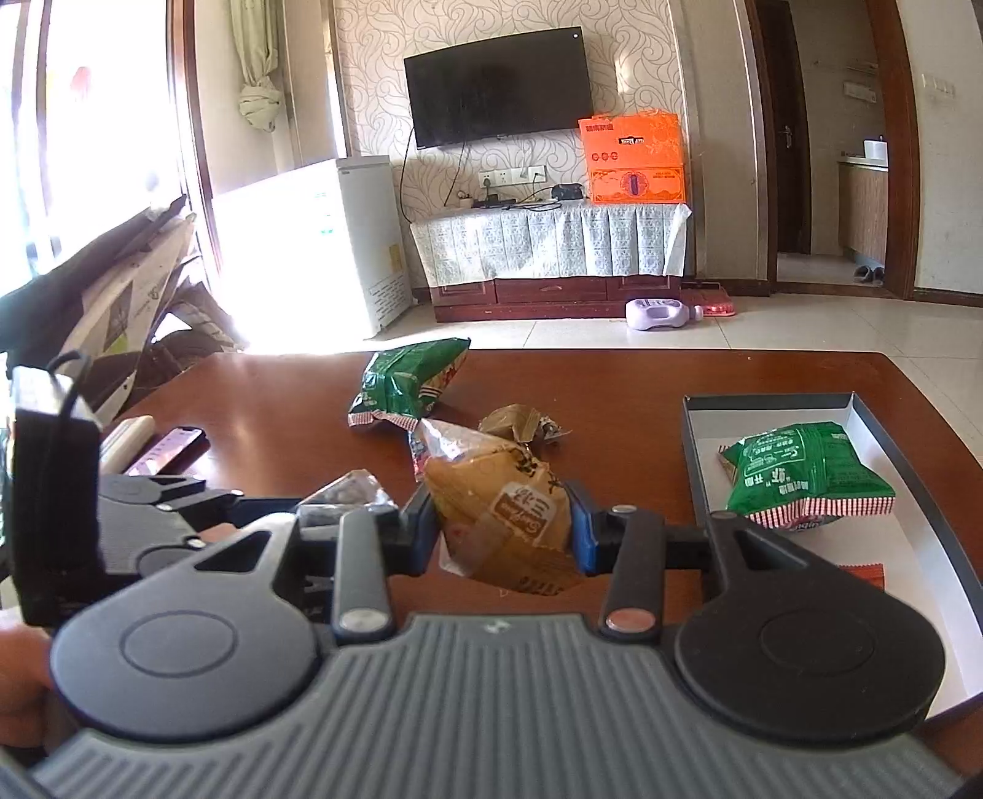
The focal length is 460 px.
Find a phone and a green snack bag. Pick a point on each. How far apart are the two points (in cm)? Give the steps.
Phone: at (161, 456), depth: about 45.1 cm
Green snack bag: at (404, 381), depth: about 45.3 cm
Difference in the image plane: about 34.0 cm
Depth difference = 45.3 - 45.1 = 0.2 cm
Straight-line distance = sqrt(difference in the image plane^2 + depth difference^2) = sqrt(34.0^2 + 0.2^2) = 34.0 cm
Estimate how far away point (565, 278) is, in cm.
201.3
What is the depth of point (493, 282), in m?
2.11
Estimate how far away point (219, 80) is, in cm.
187.9
